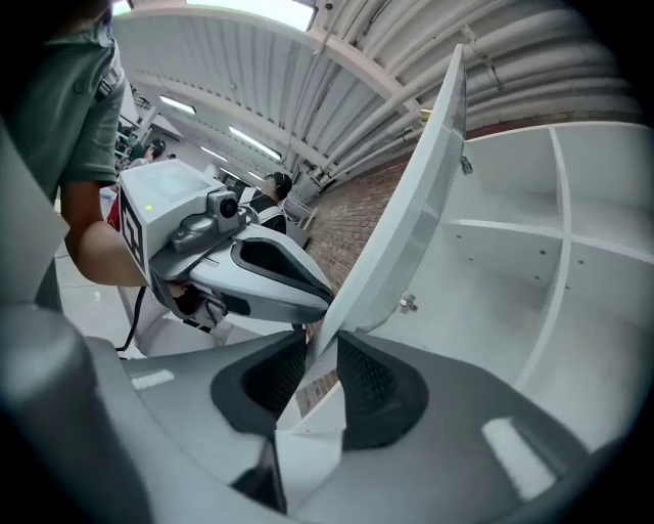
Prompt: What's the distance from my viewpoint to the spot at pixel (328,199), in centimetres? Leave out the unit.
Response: 282.5

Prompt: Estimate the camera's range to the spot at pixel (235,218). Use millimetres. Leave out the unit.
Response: 130

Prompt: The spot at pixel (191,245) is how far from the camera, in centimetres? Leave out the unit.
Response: 9.7

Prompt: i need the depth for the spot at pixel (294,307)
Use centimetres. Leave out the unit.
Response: 10.0

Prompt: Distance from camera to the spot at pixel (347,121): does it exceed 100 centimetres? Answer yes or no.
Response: yes

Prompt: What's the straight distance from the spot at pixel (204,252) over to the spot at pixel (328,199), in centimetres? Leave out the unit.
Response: 295.2

